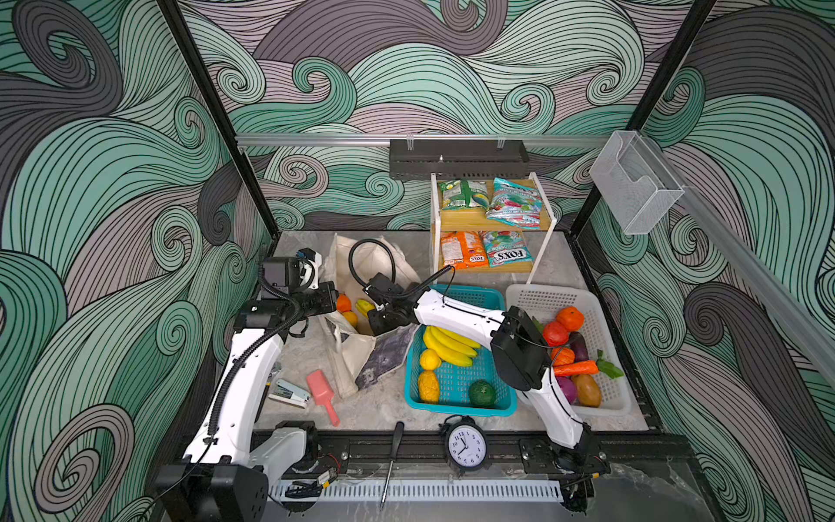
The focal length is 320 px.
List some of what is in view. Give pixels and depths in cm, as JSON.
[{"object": "orange tangerine", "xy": [571, 319], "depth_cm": 92.5}, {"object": "black handled screwdriver", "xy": [400, 426], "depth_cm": 78.0}, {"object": "brown potato", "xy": [589, 393], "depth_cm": 79.7}, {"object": "yellow lemon", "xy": [429, 360], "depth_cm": 86.0}, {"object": "white stapler", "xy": [291, 395], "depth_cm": 81.8}, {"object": "green yellow snack bag", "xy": [460, 193], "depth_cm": 79.8}]
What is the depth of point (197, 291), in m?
0.841
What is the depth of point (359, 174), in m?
1.085
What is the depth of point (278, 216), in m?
1.228
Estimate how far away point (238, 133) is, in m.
0.961
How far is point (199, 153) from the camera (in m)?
0.845
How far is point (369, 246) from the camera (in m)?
0.867
